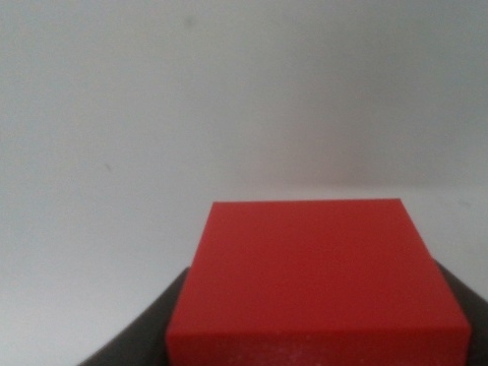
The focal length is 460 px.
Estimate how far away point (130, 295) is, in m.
0.168
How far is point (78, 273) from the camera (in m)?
0.164
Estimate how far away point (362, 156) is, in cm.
14.8
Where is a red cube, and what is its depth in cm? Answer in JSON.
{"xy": [315, 290], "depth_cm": 8.3}
